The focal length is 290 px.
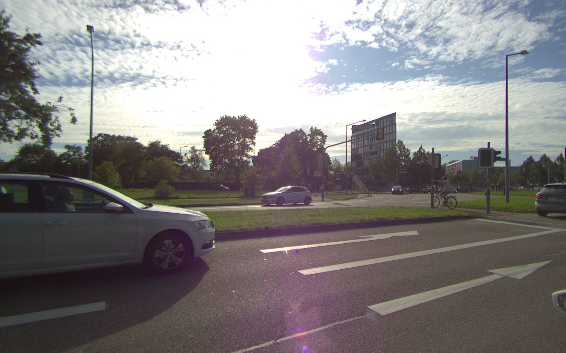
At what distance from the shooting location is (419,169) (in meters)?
78.3

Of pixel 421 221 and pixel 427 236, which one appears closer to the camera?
pixel 427 236

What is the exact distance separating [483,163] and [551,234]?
23.7 feet

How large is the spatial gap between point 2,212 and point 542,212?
1927 cm

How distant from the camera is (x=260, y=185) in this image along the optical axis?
3319cm

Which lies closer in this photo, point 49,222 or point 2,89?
point 49,222

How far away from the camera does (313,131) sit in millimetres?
72456

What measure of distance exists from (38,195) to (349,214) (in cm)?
855

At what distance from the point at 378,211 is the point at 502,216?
5.48 m

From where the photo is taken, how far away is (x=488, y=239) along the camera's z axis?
744cm

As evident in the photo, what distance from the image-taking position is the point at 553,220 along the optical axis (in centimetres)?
1131

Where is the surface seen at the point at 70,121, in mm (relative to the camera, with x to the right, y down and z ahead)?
(-14442, -3735, 19554)

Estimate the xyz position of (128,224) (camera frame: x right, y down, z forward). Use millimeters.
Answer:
(-2245, 627, 4150)

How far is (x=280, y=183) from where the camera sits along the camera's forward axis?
36233 mm

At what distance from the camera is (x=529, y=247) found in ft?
21.8

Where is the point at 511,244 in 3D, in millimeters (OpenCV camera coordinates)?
(5392, 1504, 6922)

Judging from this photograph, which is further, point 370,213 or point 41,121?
point 41,121

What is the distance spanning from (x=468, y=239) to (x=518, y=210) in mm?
10645

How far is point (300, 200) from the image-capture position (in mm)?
22765

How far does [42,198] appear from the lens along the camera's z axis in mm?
4532

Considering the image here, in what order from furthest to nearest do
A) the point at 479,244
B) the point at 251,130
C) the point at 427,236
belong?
1. the point at 251,130
2. the point at 427,236
3. the point at 479,244

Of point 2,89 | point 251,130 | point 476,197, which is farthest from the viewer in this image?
point 251,130

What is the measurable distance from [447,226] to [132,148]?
81606 millimetres
